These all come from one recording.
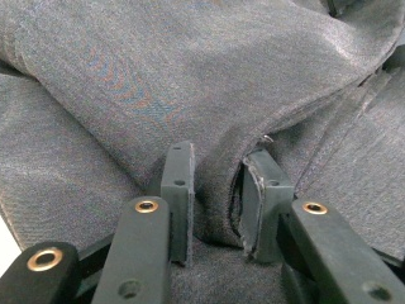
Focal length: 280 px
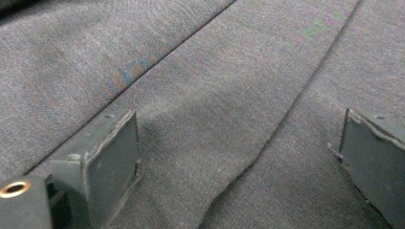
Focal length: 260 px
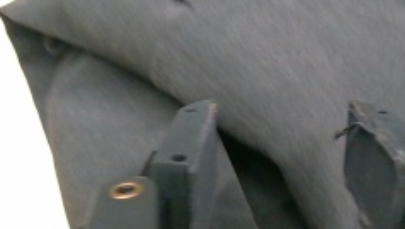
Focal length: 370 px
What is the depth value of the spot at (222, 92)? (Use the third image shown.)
From the lens, the spot at (222, 92) is about 0.128 m away.
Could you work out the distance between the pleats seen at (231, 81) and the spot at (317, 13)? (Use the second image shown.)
Measured in 3D, the distance from the pleats seen at (231, 81) to the spot at (317, 13) is 0.064 m.
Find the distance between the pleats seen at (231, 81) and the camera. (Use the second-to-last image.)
The estimated depth of the pleats seen at (231, 81) from the camera is 0.120 m.
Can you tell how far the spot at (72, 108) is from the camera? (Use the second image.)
Measured from the camera, the spot at (72, 108) is 0.118 m away.
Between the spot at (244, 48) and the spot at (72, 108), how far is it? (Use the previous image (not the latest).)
The distance from the spot at (72, 108) to the spot at (244, 48) is 0.084 m.
